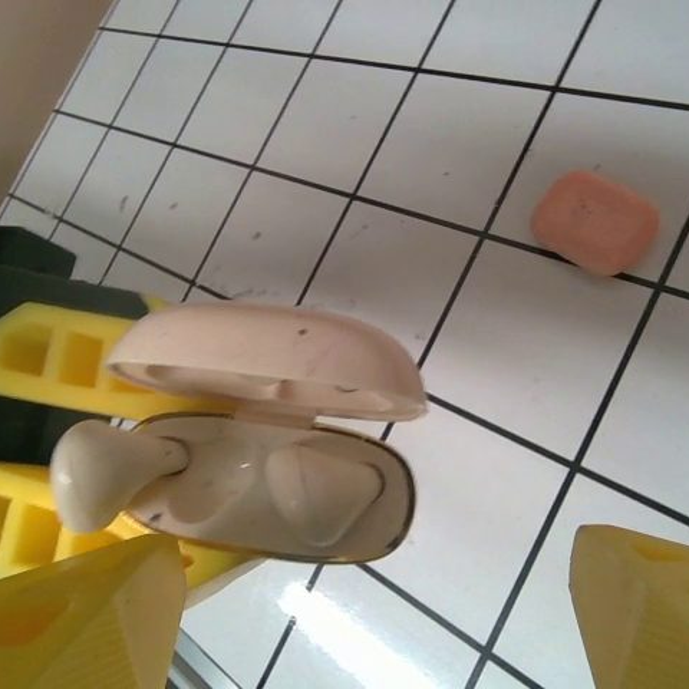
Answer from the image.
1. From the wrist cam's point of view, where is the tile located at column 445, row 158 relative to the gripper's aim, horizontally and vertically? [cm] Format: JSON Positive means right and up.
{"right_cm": 5.0, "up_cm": 2.1}
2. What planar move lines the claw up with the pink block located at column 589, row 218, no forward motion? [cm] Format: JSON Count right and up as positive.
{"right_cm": 11.4, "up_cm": 0.4}
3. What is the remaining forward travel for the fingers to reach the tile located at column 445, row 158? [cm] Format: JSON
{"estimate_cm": 30.9}
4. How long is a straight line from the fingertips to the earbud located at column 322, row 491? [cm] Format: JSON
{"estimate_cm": 1.4}
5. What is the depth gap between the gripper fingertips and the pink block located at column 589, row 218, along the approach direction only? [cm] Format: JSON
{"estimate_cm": 22.1}
